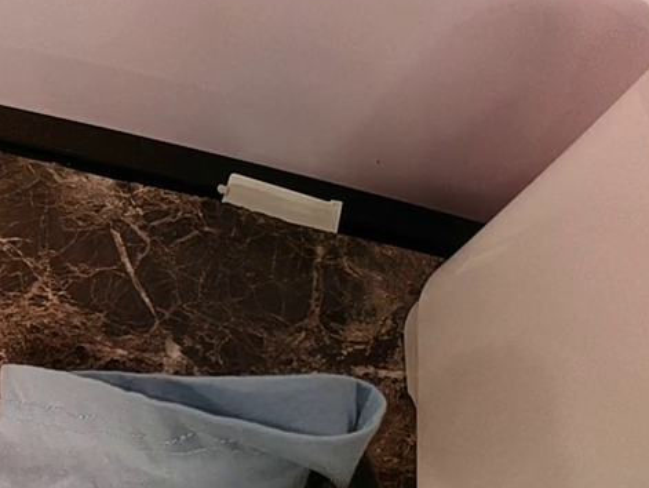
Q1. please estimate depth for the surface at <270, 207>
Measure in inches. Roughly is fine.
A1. 9 in.

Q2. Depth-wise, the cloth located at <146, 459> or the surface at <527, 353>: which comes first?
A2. The surface at <527, 353>.

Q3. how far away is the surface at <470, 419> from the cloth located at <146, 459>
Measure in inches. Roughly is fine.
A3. 5 in.

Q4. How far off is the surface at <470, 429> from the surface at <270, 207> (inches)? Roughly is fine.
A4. 6 in.

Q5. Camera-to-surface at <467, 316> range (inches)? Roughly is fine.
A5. 6 in.

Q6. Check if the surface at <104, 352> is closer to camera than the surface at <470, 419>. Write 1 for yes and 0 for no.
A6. 0

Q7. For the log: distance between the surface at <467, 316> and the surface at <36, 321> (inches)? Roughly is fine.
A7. 7 in.

